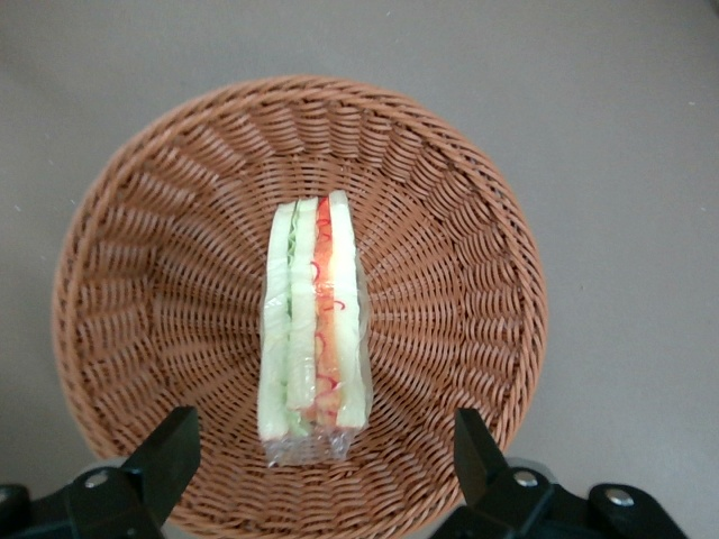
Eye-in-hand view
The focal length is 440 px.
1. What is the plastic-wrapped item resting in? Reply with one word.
Basket
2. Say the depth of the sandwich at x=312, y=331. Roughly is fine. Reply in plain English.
Looking through the camera, the sandwich at x=312, y=331 is about 8 in away.
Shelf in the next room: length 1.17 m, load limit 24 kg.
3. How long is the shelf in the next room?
1.17 m
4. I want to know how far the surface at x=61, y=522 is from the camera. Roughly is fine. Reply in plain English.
From the viewpoint of this photo, the surface at x=61, y=522 is 4 in away.
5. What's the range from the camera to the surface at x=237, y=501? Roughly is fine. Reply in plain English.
The z-distance from the camera to the surface at x=237, y=501 is 11 in.
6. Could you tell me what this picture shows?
A wrapped sandwich with green and red fillings lies in a round brown woven basket on a grey surface, with two black gripper fingers at the bottom edge.
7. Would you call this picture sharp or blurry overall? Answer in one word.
Blurry
